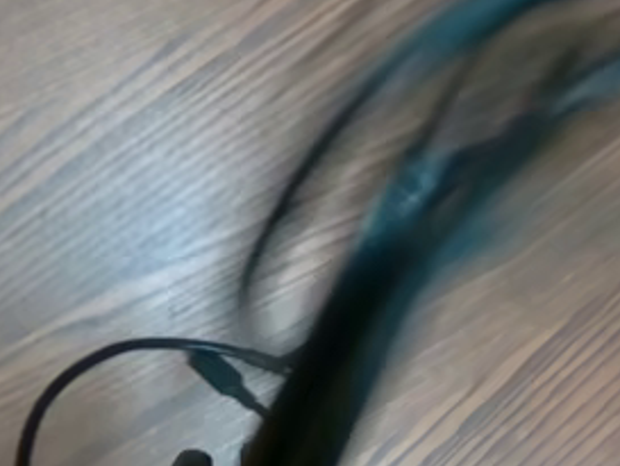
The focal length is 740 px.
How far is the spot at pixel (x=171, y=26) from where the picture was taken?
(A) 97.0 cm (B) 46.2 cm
B
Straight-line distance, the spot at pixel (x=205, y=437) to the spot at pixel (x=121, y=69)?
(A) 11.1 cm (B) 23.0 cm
B
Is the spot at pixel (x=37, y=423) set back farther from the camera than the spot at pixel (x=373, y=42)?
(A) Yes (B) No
B
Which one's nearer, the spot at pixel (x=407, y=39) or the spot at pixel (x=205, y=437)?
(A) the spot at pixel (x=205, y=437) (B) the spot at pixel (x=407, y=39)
A
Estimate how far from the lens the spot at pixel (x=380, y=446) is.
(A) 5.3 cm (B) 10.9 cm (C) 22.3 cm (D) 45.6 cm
D
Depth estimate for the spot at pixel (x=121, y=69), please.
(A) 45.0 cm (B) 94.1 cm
A
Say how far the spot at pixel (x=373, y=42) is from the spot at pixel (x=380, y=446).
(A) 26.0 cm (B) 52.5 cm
A
